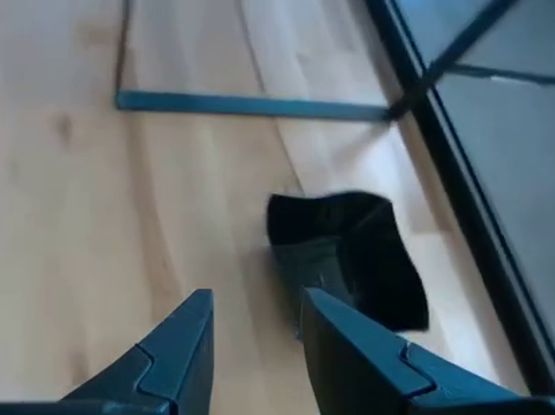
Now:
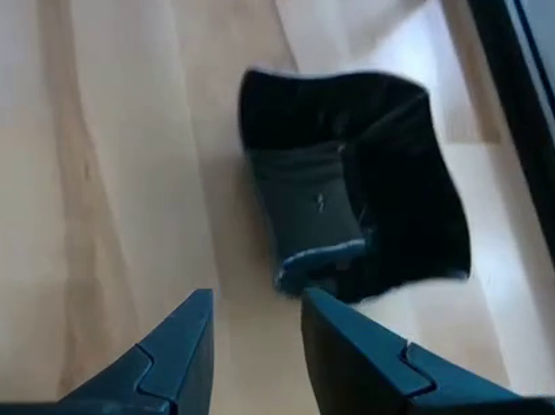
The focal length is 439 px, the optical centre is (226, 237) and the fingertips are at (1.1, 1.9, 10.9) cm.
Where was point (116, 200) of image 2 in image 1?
[184, 283]
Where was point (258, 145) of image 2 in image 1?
[279, 242]
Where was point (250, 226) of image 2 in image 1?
[275, 300]
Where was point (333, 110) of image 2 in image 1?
[328, 215]
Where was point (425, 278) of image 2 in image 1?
[398, 329]
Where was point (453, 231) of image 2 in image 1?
[414, 293]
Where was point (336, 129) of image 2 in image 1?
[331, 228]
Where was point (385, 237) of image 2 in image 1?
[368, 300]
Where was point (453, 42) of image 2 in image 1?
[411, 163]
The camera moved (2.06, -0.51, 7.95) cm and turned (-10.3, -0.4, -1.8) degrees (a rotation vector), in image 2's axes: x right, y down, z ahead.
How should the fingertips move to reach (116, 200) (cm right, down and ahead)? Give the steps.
In image 1: (184, 283)
Lens distortion: small
Corrected for the turn = (184, 283) rotated by (10.3, 0.4, 1.8) degrees = (187, 203)
Parallax in x = 187 − 116 = 71 px
Pixels from centre = 187 − 226 = -39 px
Depth = (focal length × move right − pixels from centre × move ahead) ÷ parallax = (439 × 2.06 − (-39) × 7.95) ÷ 71 = (904.34 − (-310.05)) ÷ 71 = 1214.39 ÷ 71 = 17.1 cm
Right of the camera = (x − centre x) × depth ÷ focal length = (116 − 226) × 17.1 ÷ 439 = -4.3 cm
Down from the camera = (y − centre y) × depth ÷ focal length = (200 − 237) × 17.1 ÷ 439 = -1.4 cm
Offset = (right, down, depth) − fingertips = (-4.3, -1.4, 17.1) − (1.1, 1.9, 10.9) = (-5.4, -3.3, 6.2) cm
If I closed now, would that point be between the fingertips? no
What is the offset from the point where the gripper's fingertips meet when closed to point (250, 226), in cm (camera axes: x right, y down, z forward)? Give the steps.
In image 1: (275, 300)
Lens distortion: small
Corrected for the turn = (275, 300) rotated by (10.3, 0.4, 1.8) degrees = (277, 222)
Parallax in x = 277 − 250 = 27 px
Pixels from centre = 277 − 226 = 51 px
Depth = (focal length × move right − pixels from centre × move ahead) ÷ parallax = (439 × 2.06 − 51 × 7.95) ÷ 27 = (904.34 − 405.45) ÷ 27 = 498.89 ÷ 27 = 18.5 cm
Right of the camera = (x − centre x) × depth ÷ focal length = (250 − 226) × 18.5 ÷ 439 = 1.0 cm
Down from the camera = (y − centre y) × depth ÷ focal length = (226 − 237) × 18.5 ÷ 439 = -0.5 cm
Offset = (right, down, depth) − fingertips = (1.0, -0.5, 18.5) − (1.1, 1.9, 10.9) = (-0.1, -2.4, 7.6) cm
If I closed now, would that point be between the fingertips? no
